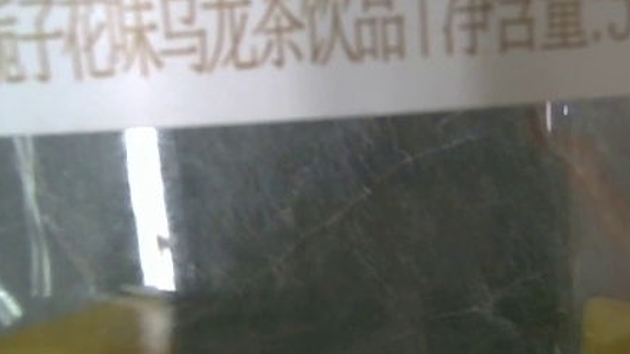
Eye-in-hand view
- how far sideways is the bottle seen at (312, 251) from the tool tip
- 1.1 centimeters left.
